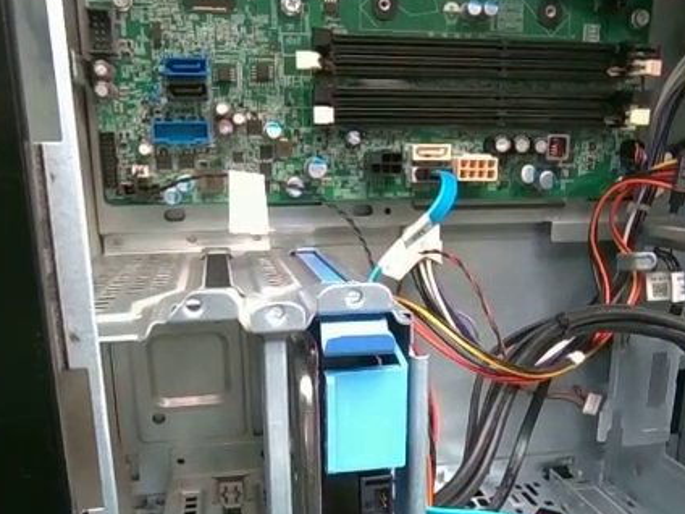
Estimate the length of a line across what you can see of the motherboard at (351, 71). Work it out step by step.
Actual size ≈ 23.9 cm
Opposite edges: (89, 71), (650, 71)
Size in the image = 650 − 89 = 561 px
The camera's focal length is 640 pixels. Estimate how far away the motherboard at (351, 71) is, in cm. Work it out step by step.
Depth = focal length × actual size ÷ size in the image = 640 × 23.9 ÷ 561 = 27.3 cm
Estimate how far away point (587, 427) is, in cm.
35.8
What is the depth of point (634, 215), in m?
0.30
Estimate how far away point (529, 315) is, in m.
0.34
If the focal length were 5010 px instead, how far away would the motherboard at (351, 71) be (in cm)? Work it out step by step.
Depth = focal length × actual size ÷ size in the image = 5010 × 23.9 ÷ 561 = 213.4 cm
